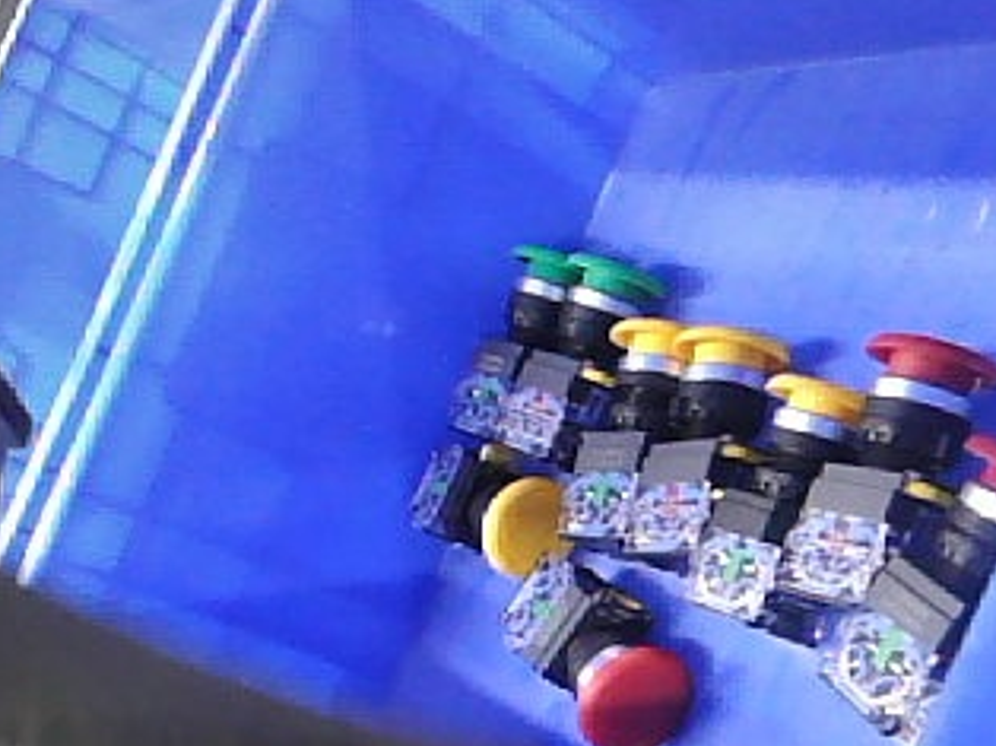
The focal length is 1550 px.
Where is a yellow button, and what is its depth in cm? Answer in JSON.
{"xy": [518, 531], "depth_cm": 52.7}
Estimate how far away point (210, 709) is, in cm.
15.5
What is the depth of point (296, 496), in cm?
58.9
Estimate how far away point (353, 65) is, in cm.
55.3
